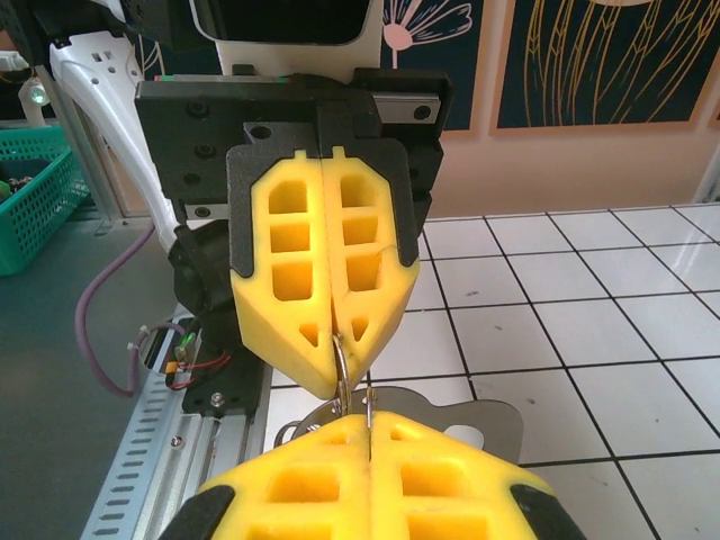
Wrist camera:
> Report the depth value at point [594, 69].
Options: 32.3 centimetres | 16.2 centimetres | 64.4 centimetres
64.4 centimetres
> What's the z-distance of the keys near [489, 420] from the camera?
Options: 39.4 centimetres | 171.3 centimetres | 104.9 centimetres | 64.3 centimetres
39.4 centimetres
> Which one is closer to the lens, point [690, 29] or point [267, 53], in this image?
Options: point [267, 53] | point [690, 29]
point [267, 53]
> Is it the case that point [321, 474] lies farther from the camera than point [57, 134]?
Options: No | Yes
No
